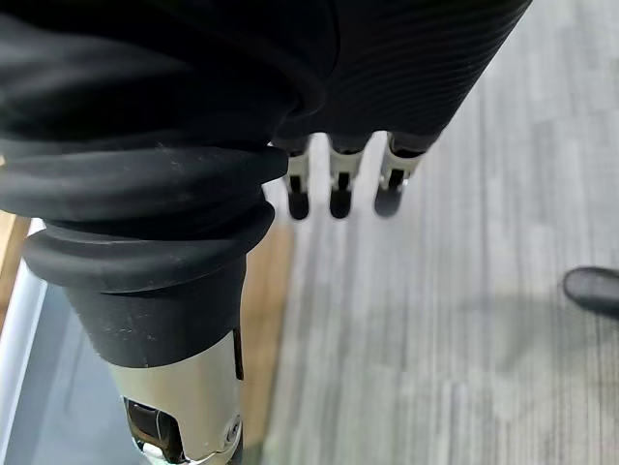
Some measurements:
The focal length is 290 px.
| the surface at <280, 271> depth estimate | 751mm. |
| the surface at <350, 329> depth estimate | 631mm. |
| the surface at <402, 351> depth estimate | 571mm. |
| the surface at <211, 180> depth estimate | 51mm. |
| the surface at <501, 414> depth estimate | 485mm. |
| the surface at <545, 291> depth estimate | 488mm. |
| depth of the surface at <337, 158> | 137mm. |
| est. distance the surface at <545, 291> to the surface at <501, 414> | 217mm. |
